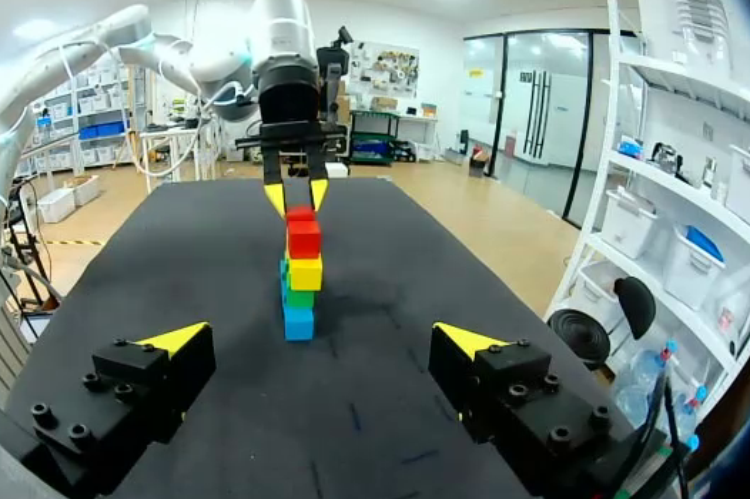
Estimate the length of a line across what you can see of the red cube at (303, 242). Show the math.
True span ≈ 3.9 cm
Edge pixels: (303, 220), (303, 258)
Apparent span = 258 - 220 = 38 px
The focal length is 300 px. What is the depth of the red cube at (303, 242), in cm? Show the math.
Distance from the camera = focal length × true span / apparent span = 300 × 3.9 / 38 = 30.8 cm
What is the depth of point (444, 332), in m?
0.093
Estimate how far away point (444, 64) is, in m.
4.381
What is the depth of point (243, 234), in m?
0.532
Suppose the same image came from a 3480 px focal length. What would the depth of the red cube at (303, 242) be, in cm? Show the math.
Distance from the camera = focal length × true span / apparent span = 3480 × 3.9 / 38 = 357.2 cm
